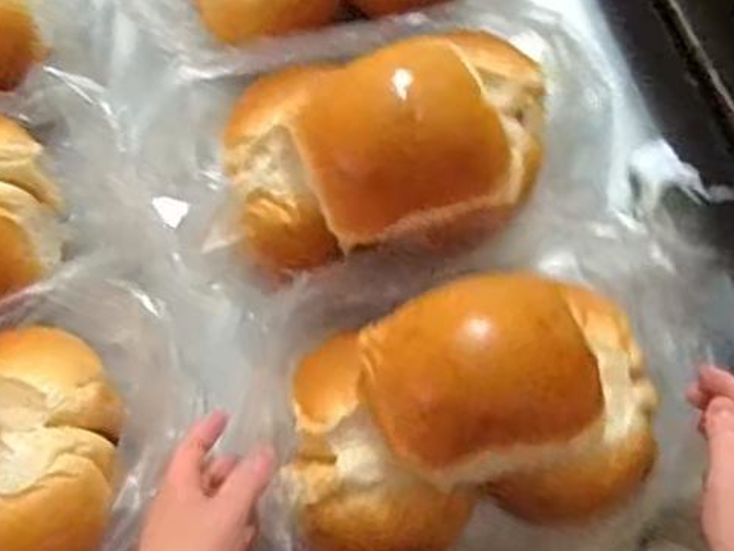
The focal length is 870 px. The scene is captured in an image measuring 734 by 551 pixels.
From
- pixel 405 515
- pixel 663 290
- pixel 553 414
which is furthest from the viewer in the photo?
pixel 663 290

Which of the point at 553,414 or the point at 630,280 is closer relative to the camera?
the point at 553,414

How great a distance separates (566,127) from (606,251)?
0.11 meters

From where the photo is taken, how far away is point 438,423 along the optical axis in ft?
1.55

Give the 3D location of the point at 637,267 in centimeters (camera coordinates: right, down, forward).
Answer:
(18.5, -0.6, 60.4)

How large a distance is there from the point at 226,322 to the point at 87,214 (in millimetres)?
144

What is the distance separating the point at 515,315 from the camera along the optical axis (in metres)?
0.47

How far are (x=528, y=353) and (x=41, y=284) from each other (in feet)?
1.15

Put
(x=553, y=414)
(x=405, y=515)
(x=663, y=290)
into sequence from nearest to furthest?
(x=553, y=414) → (x=405, y=515) → (x=663, y=290)

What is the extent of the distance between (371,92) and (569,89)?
0.21 metres

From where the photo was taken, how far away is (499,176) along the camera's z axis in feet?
1.82

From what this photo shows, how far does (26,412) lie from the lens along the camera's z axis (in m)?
0.54

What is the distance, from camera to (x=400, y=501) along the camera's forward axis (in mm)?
519

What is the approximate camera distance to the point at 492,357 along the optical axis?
0.46m

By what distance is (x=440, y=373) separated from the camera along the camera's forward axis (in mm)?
470

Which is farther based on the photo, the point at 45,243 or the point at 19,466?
the point at 45,243

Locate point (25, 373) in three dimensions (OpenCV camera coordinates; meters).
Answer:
(-0.211, 0.060, 0.546)

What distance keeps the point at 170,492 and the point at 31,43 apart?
1.229 ft

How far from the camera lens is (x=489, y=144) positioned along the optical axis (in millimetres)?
539

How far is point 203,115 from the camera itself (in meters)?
0.69

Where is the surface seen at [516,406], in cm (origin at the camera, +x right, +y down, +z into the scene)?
(7.7, 6.7, 46.2)

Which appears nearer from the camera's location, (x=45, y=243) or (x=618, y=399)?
(x=618, y=399)

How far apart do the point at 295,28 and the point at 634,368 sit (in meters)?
0.35
